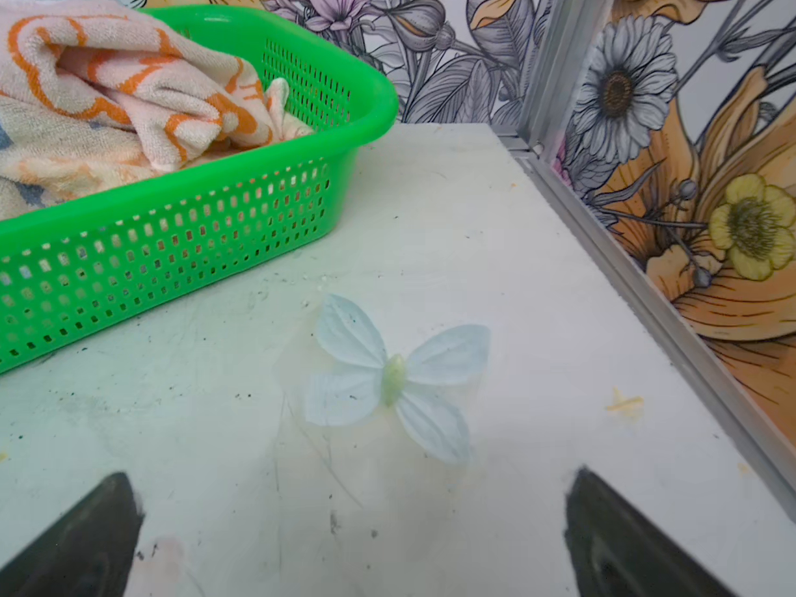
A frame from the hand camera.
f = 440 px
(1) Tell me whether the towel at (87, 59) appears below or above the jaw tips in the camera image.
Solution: In the camera image, the towel at (87, 59) is above the jaw tips.
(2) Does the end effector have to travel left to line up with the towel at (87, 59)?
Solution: yes
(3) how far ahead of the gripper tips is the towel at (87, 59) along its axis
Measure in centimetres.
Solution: 20.6 centimetres in the pointing direction.
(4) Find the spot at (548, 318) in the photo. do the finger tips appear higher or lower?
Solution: The finger tips are lower in the photo.
